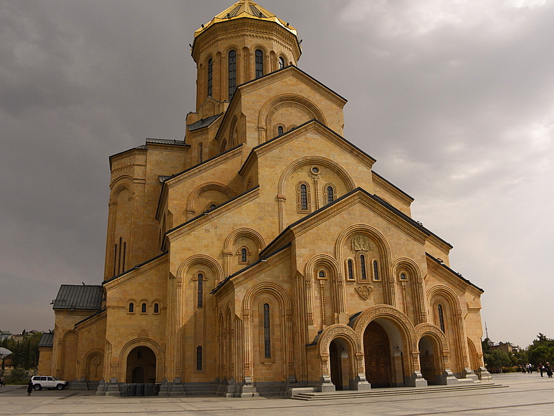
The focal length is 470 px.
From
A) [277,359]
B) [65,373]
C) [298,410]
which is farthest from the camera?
[65,373]

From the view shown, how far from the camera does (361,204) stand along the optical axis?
2436 centimetres

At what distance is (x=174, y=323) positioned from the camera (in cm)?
2453

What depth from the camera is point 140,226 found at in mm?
36099

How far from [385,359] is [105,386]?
47.2 ft

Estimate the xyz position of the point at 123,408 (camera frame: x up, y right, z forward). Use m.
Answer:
(-7.10, -5.47, 16.70)

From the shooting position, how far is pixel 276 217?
26976mm

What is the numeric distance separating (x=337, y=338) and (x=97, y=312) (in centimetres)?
1978

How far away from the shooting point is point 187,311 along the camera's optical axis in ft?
81.5

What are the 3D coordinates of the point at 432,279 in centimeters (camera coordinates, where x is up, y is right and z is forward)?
(-372, 805, 2480)

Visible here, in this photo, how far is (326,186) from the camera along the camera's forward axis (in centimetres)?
2839

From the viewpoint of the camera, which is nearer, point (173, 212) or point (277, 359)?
point (277, 359)

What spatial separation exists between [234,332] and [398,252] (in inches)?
358

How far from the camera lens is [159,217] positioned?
113 feet

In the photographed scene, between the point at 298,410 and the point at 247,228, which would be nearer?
the point at 298,410

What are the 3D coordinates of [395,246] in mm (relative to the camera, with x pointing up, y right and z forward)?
(-1949, 5974, 24075)

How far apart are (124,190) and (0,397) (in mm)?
17711

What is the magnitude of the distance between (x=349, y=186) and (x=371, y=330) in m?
8.93

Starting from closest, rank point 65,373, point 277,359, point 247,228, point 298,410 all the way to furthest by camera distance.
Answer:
1. point 298,410
2. point 277,359
3. point 247,228
4. point 65,373

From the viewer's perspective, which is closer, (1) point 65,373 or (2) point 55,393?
(2) point 55,393

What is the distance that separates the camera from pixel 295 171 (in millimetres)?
28003

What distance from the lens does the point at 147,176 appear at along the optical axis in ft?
124

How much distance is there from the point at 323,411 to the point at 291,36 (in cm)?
3533
